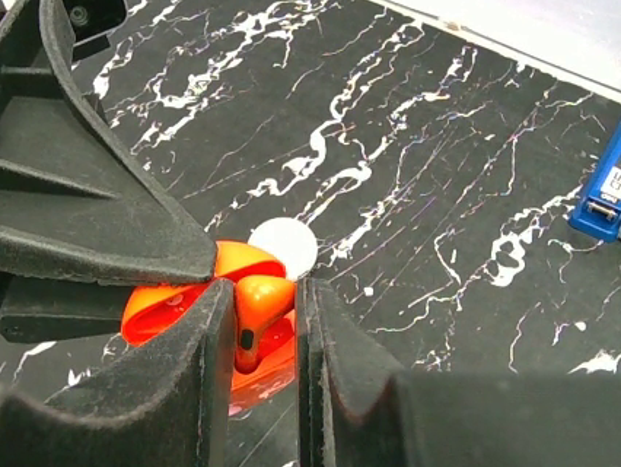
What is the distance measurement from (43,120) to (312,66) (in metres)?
0.375

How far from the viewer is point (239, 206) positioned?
0.442 metres

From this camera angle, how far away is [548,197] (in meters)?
0.420

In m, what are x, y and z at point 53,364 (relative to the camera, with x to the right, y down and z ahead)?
(-0.175, 0.089, 0.387)

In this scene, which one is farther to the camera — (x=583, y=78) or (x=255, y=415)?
(x=583, y=78)

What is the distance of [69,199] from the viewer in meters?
0.157

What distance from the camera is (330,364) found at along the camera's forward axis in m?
0.089

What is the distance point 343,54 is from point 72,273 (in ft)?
1.388

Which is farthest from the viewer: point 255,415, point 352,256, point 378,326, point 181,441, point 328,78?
point 328,78

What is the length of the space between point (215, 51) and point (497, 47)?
26.0 cm

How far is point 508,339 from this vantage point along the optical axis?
0.368 meters

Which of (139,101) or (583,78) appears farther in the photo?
(139,101)

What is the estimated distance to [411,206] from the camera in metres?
0.427

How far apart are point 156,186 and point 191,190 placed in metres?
0.300

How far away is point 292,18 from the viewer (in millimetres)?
557

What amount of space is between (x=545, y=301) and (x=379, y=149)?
16.9cm

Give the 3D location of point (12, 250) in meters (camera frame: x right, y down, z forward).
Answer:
(-0.075, 0.004, 0.142)

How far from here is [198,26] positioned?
1.849 ft

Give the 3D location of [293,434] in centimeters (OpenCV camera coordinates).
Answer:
(-1.0, 12.1, 34.9)

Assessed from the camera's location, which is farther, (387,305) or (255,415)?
(387,305)

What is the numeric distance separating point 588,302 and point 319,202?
7.75 inches

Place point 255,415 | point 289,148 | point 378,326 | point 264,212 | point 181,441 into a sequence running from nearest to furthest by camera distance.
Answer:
point 181,441 < point 255,415 < point 378,326 < point 264,212 < point 289,148

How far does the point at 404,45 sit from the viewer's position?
0.520 meters
